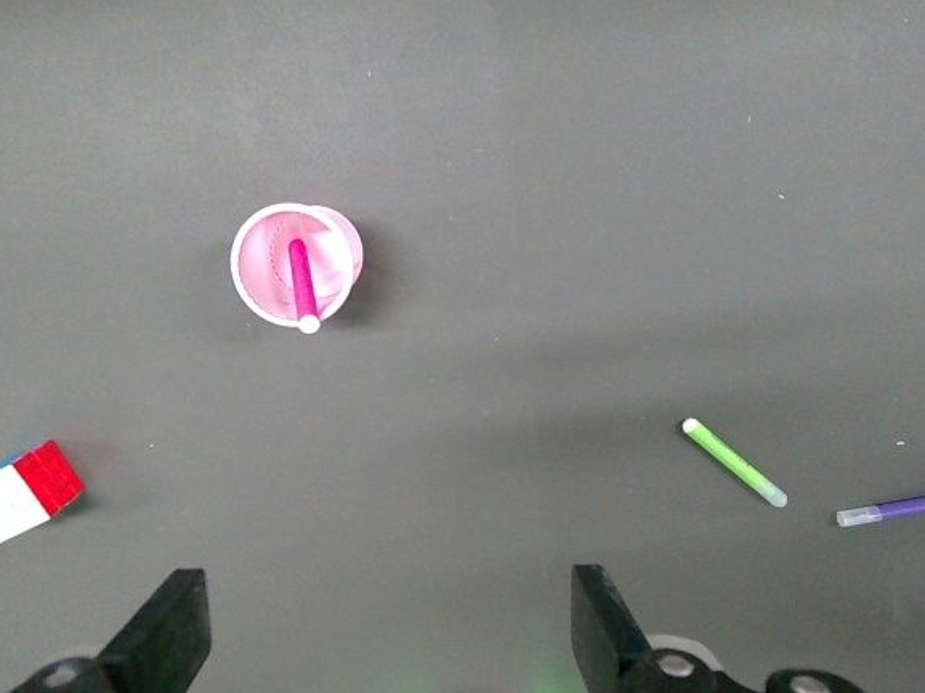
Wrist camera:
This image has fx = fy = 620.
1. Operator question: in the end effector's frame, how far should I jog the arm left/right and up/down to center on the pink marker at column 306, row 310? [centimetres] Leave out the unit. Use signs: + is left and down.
[8.1, -8.2]
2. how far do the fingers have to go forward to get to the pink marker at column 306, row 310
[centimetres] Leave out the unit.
29.6
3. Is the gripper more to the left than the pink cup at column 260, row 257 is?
No.
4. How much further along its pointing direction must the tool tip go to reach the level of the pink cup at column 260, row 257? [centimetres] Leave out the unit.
35.2
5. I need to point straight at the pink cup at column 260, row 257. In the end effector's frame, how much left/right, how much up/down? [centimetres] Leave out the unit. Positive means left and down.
[12.9, -12.5]
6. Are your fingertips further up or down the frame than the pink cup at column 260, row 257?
Down.
